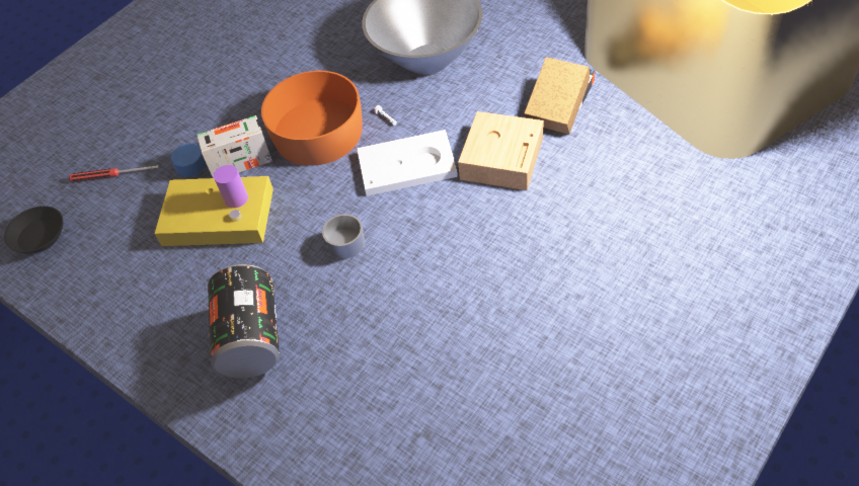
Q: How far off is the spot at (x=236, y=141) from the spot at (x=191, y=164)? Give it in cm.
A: 7.9
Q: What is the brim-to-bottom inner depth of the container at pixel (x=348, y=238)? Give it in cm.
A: 2.2
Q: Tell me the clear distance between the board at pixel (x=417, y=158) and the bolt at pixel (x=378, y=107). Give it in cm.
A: 3.8
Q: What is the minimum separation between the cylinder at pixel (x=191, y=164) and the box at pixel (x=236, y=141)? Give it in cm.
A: 0.4
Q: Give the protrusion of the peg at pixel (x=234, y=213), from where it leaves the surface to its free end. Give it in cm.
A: 0.7
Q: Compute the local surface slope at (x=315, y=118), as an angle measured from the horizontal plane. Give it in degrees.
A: 0
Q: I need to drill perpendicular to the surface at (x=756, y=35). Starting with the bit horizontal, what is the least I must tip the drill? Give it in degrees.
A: 0
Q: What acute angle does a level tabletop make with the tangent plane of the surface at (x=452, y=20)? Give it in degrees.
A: 54
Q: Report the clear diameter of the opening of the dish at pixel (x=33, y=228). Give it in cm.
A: 7.3
